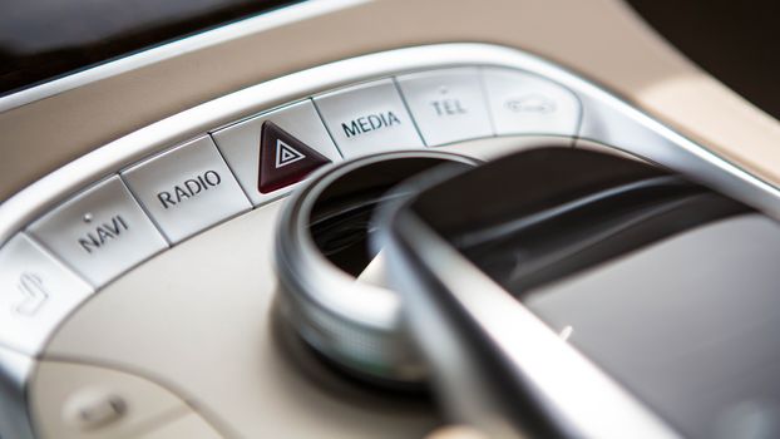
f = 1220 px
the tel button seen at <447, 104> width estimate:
2.4 cm
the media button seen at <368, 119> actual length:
2.4 cm
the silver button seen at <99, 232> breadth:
2.1 cm
